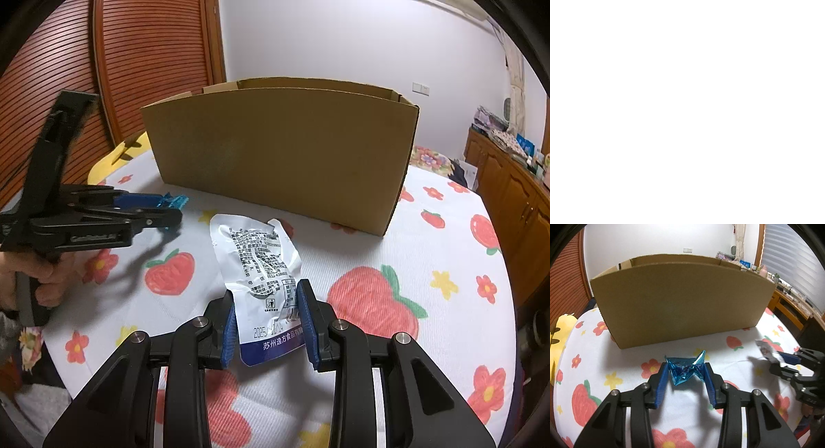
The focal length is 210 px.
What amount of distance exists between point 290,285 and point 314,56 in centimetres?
208.2

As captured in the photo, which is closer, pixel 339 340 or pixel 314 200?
pixel 339 340

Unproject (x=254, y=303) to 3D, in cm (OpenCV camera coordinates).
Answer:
(-0.8, 3.7, 10.0)

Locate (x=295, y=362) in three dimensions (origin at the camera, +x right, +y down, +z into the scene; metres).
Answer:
(0.016, 0.081, 0.109)

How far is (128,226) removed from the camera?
120mm

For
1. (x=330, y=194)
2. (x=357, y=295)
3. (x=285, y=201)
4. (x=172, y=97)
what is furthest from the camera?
(x=172, y=97)

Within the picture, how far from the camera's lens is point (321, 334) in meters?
0.07

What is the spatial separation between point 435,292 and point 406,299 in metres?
0.03

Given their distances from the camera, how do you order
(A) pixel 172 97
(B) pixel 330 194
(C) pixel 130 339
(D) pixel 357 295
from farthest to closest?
(A) pixel 172 97, (B) pixel 330 194, (D) pixel 357 295, (C) pixel 130 339

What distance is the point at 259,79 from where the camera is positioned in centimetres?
33.6

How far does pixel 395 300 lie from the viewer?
132mm

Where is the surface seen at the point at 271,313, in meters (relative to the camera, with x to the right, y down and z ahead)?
(0.001, 0.043, 0.101)

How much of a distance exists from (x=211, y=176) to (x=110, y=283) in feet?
0.52

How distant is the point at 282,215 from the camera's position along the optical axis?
0.21m

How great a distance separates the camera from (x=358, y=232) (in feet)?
0.62

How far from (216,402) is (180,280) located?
0.329 ft

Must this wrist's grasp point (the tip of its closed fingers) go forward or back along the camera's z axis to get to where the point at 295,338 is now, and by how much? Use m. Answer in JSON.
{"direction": "back", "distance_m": 0.024}

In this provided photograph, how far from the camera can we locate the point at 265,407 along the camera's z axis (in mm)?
88

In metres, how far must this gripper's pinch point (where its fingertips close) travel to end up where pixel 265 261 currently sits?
0.02

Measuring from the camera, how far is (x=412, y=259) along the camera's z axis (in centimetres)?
15.8

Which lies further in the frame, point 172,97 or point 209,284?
point 172,97

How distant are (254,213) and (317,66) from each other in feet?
6.47

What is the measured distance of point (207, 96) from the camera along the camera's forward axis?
15.9 cm

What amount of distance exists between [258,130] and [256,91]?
3.6cm

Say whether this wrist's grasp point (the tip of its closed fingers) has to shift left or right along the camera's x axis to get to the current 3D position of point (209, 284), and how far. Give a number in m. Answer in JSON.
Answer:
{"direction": "left", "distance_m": 0.048}

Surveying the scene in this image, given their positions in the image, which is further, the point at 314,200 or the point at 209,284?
the point at 314,200

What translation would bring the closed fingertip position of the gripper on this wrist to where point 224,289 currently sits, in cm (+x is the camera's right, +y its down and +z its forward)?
(-3.5, 1.0, 2.3)
